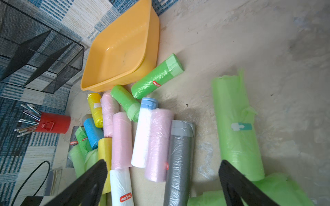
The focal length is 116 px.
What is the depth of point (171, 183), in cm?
20.2
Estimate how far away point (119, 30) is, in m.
0.460
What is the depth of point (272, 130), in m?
0.176
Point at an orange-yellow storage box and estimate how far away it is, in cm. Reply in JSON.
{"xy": [114, 78], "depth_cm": 33.2}
